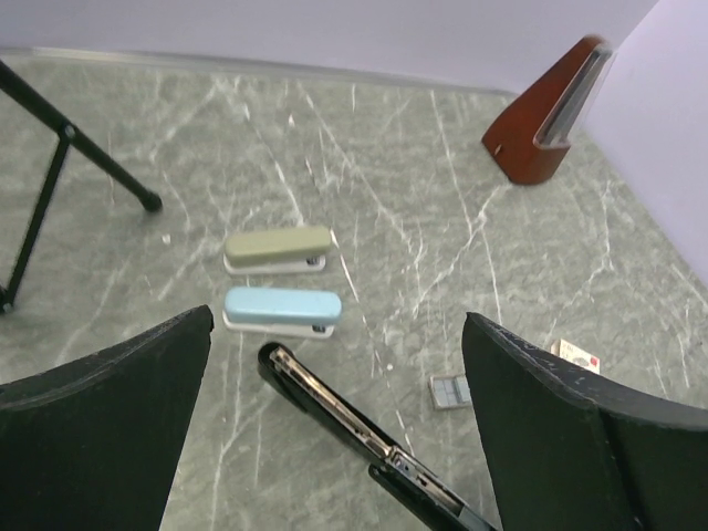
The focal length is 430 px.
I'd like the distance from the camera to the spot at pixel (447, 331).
About 18.9 in.
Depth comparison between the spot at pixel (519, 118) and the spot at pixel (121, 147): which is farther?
The spot at pixel (519, 118).
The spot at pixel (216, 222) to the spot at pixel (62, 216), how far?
About 5.6 in.
